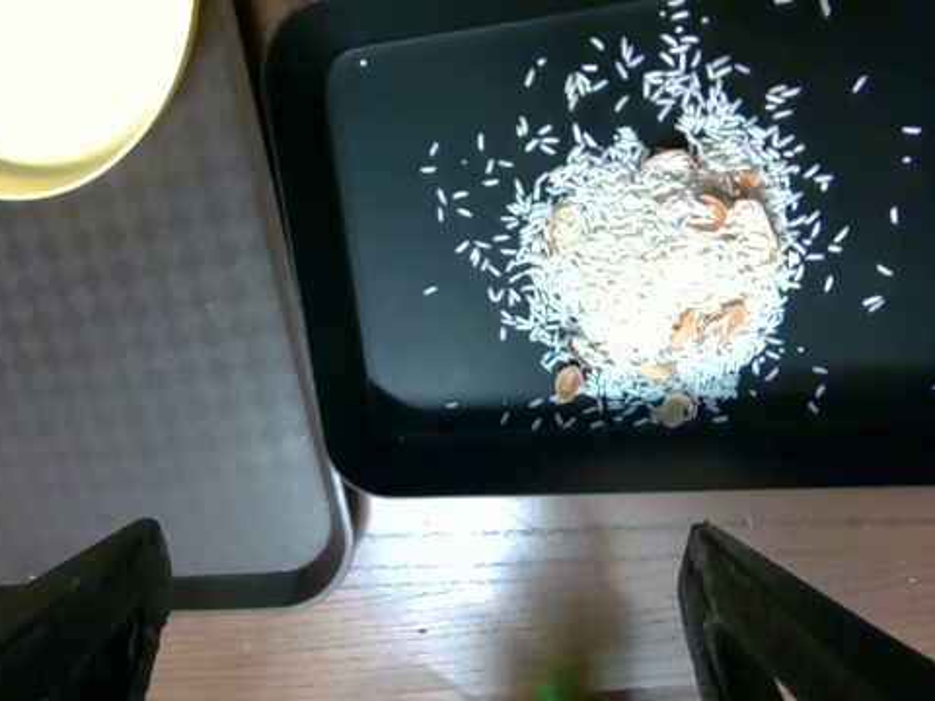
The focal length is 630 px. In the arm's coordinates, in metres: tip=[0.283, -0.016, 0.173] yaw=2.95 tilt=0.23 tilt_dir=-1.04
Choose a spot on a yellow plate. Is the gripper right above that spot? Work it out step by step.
Yellow plate: at (8, 90)
Where the gripper would land: (484, 321)
Offset right in the picture ≈ -0.214 m
Offset up in the picture ≈ 0.095 m
Picture right, in the arm's axes = (cos(yaw), sin(yaw)) = (cos(2.95), sin(2.95)) = (-0.982, 0.190)
Picture up, in the arm's axes = (-sin(yaw), cos(yaw)) = (-0.190, -0.982)
Move = offset right · picture right + offset up · picture up = -0.214 · (-0.982, 0.190) + 0.095 · (-0.190, -0.982) = (0.192, -0.134) m
Target = tip + move = (0.283, -0.016) + (0.192, -0.134) = (0.475, -0.150) m
Length of the move = √(0.192² + (-0.134)²) = 0.234 m
Lined up (within 0.02 m)? 0.234 ≥ 0.02, so no
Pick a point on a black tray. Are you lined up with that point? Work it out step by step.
Black tray: at (390, 74)
Where the gripper would land: (484, 321)
Offset right in the picture ≈ -0.040 m
Offset up in the picture ≈ 0.098 m
Picture right, in the arm's axes = (cos(yaw), sin(yaw)) = (cos(2.95), sin(2.95)) = (-0.982, 0.190)
Picture up, in the arm's axes = (-sin(yaw), cos(yaw)) = (-0.190, -0.982)
Move = offset right · picture right + offset up · picture up = -0.040 · (-0.982, 0.190) + 0.098 · (-0.190, -0.982) = (0.021, -0.104) m
Target = tip + move = (0.283, -0.016) + (0.021, -0.104) = (0.304, -0.120) m
Length of the move = √(0.021² + (-0.104)²) = 0.106 m
Lined up (within 0.02 m)? 0.106 ≥ 0.02, so no
